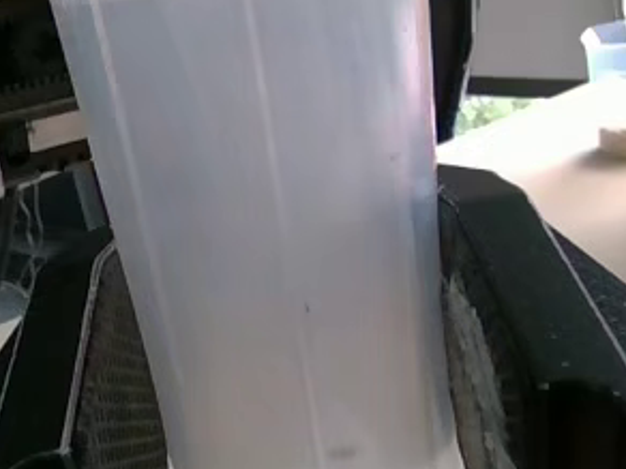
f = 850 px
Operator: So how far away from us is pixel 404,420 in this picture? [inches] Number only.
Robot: 3.5
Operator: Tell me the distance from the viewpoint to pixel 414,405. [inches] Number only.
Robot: 3.5
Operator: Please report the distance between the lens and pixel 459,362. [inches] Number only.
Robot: 3.3
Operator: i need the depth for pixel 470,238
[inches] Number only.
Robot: 3.1
